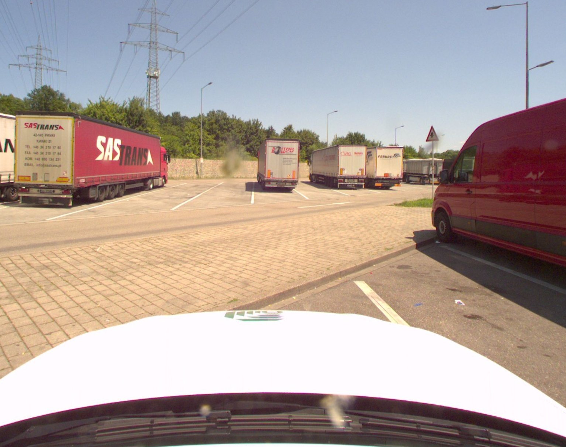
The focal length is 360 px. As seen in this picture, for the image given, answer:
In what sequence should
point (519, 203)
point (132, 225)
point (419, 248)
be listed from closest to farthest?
point (519, 203), point (419, 248), point (132, 225)

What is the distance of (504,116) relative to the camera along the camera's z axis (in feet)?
20.5

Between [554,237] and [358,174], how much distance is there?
27885mm

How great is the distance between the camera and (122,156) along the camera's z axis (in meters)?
19.4

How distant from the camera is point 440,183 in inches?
326

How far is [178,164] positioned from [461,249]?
4191cm

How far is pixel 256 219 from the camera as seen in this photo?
1208 cm

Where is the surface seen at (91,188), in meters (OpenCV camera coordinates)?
(-8.86, -1.57, 15.57)

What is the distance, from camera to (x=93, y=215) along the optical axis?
12966 millimetres

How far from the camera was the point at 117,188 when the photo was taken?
1901 centimetres

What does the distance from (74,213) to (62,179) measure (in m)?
2.03

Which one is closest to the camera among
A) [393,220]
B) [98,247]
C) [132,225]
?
[98,247]

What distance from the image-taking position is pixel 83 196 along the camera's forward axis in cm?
1584

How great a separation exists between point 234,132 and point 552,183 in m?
53.9

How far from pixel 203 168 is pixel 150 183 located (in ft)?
76.2

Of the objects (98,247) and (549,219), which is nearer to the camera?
(549,219)

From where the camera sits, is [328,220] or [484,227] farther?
[328,220]

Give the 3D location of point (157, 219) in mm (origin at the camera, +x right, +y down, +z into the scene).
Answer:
(-4248, -126, 11703)

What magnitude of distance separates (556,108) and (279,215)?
8843 millimetres

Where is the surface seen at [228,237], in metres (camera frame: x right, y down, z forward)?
(-1.24, 0.28, 7.84)

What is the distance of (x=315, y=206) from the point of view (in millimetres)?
16998

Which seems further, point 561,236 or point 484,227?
point 484,227

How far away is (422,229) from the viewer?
9.67m
